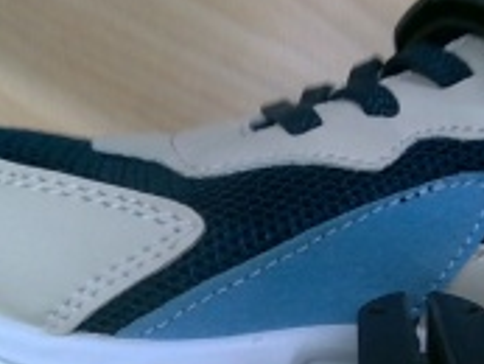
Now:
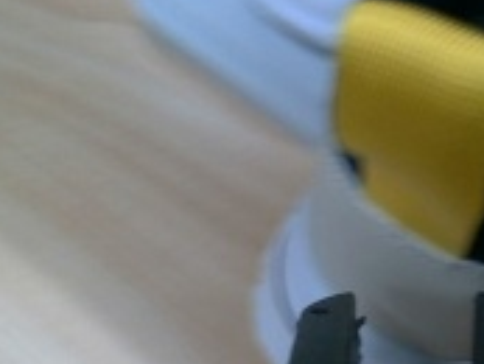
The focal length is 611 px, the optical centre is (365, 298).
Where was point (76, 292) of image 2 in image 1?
out of view
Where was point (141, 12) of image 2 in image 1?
out of view
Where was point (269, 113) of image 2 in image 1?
out of view
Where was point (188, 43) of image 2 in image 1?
out of view
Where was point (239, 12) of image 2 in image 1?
out of view
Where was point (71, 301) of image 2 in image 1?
out of view
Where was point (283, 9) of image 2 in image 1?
out of view
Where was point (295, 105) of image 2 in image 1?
out of view
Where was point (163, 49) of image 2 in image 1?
out of view
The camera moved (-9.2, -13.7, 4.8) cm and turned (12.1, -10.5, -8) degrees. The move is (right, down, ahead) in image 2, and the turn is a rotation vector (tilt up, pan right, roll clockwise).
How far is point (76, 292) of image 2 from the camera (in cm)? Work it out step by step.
Same point in image 1: out of view, so can't triangulate
Depth by eye ≈ 18.3 cm
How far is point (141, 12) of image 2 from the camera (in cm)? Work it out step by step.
Same point in image 1: out of view, so can't triangulate
Depth by eye ≈ 20.3 cm
